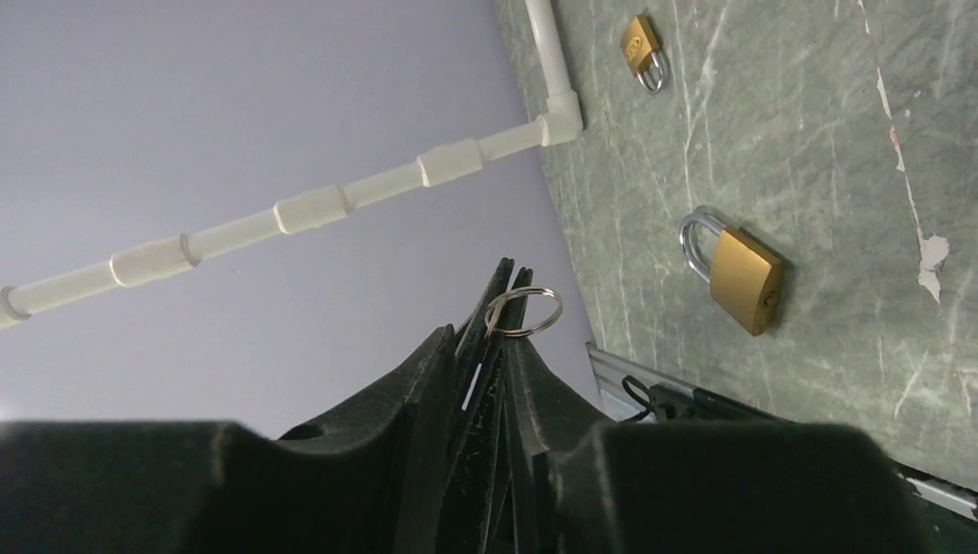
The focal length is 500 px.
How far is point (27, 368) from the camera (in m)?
0.627
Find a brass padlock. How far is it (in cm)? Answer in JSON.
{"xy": [745, 271], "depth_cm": 34.5}
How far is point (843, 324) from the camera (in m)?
0.298
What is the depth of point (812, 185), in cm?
28.8
